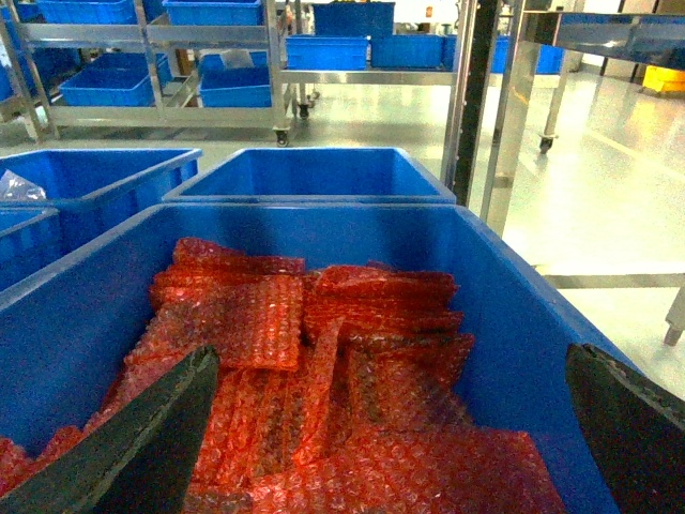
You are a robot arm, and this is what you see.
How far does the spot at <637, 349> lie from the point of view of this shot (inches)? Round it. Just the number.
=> 40
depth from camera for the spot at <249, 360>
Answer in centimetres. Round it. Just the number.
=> 32
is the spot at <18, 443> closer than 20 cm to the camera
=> No
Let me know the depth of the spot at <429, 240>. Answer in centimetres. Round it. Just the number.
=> 50
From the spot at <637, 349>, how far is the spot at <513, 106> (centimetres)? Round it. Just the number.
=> 70
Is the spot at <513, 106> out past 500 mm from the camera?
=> Yes
